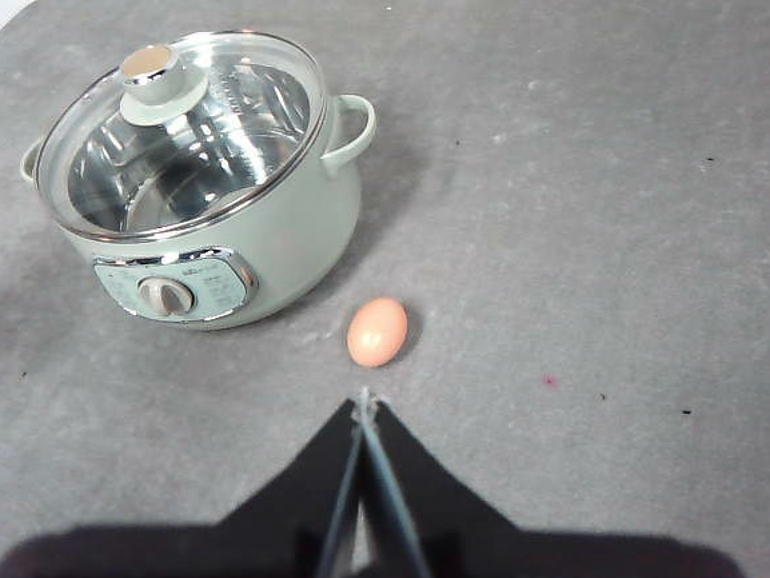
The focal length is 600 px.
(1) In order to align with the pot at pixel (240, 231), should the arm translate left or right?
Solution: Left, I think.
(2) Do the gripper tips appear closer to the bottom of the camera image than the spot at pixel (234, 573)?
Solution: No.
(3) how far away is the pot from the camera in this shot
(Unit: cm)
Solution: 42 centimetres or so.
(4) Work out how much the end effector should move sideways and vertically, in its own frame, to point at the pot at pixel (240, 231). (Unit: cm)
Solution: The gripper should go 9 centimetres left and 4 centimetres down.
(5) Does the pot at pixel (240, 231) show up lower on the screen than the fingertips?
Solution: No.
